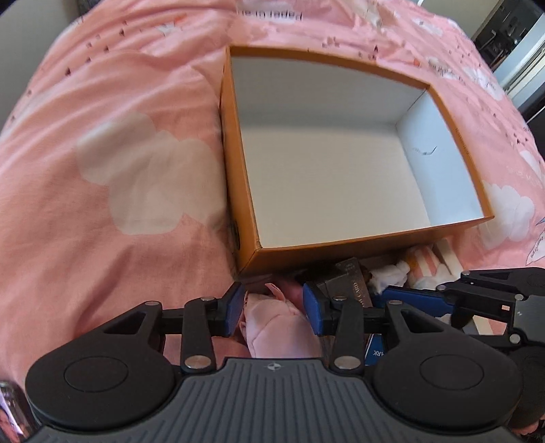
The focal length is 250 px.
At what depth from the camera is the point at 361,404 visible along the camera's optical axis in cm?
4.4

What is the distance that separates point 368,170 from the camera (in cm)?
30.4

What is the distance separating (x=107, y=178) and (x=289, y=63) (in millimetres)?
216

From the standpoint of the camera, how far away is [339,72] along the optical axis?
254 millimetres

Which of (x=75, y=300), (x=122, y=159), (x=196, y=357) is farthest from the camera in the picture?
(x=122, y=159)

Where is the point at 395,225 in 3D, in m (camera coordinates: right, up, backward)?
(0.147, -0.002, -0.286)

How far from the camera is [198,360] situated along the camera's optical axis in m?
0.060

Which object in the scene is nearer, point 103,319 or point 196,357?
point 196,357

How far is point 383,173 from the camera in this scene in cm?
30.9

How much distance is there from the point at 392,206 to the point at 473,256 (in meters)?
0.166

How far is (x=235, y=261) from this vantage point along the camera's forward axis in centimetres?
20.0

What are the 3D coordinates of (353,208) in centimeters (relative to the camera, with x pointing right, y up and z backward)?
(8.9, 1.7, -28.1)

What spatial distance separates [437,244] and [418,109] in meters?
0.192

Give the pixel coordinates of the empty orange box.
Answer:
(238, 190)

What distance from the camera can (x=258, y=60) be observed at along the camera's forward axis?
0.744ft

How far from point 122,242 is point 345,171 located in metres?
0.252

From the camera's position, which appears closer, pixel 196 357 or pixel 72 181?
pixel 196 357

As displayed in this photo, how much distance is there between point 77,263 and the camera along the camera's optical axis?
122 millimetres
